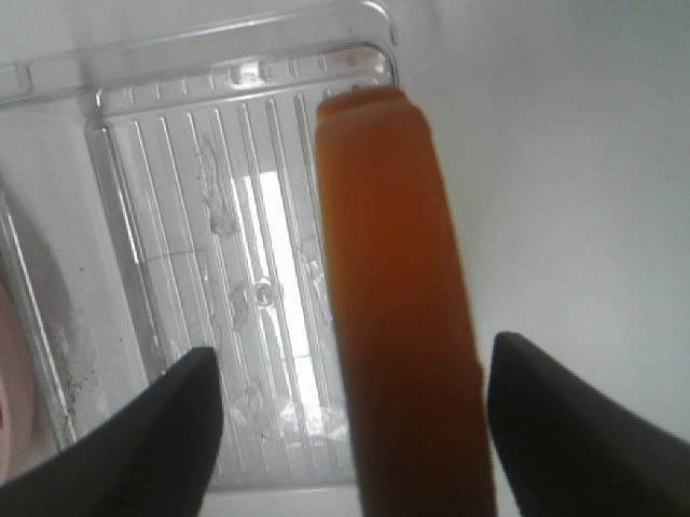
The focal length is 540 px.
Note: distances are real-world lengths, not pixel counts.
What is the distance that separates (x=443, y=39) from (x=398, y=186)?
0.125m

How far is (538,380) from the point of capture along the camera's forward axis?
0.313ft

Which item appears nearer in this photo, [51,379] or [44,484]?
[44,484]

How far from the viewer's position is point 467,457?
3.12 inches

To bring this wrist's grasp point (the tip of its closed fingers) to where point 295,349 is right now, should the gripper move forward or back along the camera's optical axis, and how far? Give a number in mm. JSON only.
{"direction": "forward", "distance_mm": 99}

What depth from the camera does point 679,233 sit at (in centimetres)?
18.8

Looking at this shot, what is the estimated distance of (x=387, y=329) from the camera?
7.6 centimetres

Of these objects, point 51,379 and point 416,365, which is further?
point 51,379

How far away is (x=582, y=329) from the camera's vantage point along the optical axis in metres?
0.201

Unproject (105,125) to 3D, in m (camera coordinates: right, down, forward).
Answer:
(-0.092, -0.043, 0.207)

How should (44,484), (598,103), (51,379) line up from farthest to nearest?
1. (51,379)
2. (598,103)
3. (44,484)

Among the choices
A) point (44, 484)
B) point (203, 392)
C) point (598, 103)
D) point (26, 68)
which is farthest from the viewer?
point (26, 68)

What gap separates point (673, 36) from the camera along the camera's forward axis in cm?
17.4

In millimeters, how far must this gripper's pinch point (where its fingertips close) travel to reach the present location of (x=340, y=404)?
110

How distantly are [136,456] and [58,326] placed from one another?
0.180 metres

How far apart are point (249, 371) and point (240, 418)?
0.076 ft

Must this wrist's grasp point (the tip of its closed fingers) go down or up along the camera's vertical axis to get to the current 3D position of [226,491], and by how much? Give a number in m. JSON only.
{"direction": "down", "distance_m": 0.081}

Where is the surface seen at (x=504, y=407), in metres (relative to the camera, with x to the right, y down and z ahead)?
(0.033, 0.035, 0.112)

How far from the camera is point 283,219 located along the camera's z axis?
0.680ft

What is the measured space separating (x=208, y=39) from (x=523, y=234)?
13.3 centimetres

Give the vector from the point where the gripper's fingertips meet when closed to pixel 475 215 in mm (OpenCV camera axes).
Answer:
(47, -40, 76)

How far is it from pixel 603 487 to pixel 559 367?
0.096 ft

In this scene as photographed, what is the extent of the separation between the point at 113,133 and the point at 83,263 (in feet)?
0.185

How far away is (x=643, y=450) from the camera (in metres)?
0.073

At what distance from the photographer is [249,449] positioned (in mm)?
235

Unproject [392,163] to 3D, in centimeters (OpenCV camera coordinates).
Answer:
(0.7, -1.1, 7.8)

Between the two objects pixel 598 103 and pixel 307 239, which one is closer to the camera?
pixel 598 103
